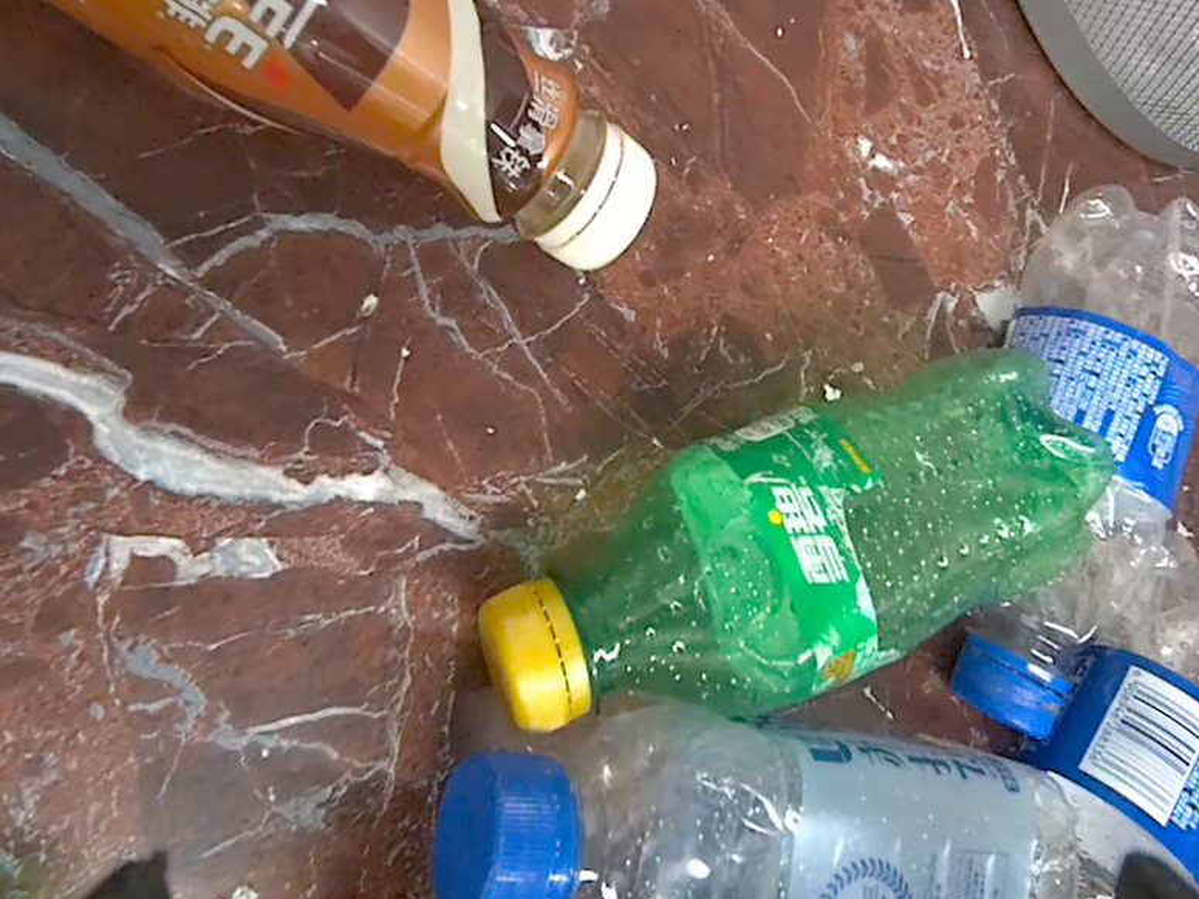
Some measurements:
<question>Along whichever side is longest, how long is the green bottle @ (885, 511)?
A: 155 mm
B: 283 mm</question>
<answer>A: 155 mm</answer>
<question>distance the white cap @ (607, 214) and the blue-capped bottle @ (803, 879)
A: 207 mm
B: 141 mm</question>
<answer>B: 141 mm</answer>
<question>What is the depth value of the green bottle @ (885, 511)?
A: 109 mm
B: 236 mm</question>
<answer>B: 236 mm</answer>
